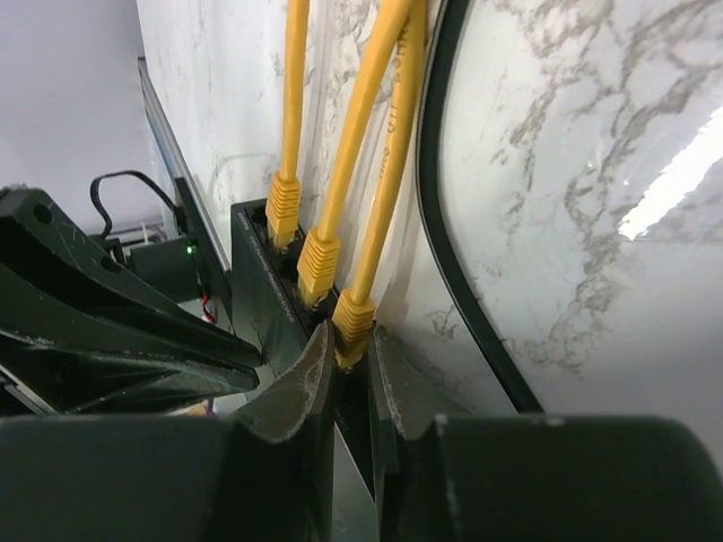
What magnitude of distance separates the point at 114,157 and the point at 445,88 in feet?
2.23

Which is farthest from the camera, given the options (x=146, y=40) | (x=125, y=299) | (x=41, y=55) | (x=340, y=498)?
(x=41, y=55)

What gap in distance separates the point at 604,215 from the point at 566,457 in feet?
0.18

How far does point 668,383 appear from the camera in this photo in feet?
0.23

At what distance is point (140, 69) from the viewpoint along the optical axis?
1.846 feet

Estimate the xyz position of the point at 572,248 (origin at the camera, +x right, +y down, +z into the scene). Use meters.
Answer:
(0.039, -0.004, 0.080)

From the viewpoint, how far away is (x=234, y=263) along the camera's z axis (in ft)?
0.73

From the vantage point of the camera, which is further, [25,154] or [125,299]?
[25,154]

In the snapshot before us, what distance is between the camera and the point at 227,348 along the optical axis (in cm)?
21.3

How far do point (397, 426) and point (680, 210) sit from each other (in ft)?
0.17

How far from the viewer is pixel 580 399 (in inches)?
3.42

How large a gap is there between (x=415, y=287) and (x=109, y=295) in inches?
5.51

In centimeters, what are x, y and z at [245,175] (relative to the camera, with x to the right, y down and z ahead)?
(-6.6, -5.6, 25.7)

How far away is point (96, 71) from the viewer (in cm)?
55.1

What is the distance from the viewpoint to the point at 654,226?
6.6cm

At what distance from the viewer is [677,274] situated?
0.07 m

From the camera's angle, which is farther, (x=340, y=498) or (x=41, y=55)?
(x=41, y=55)
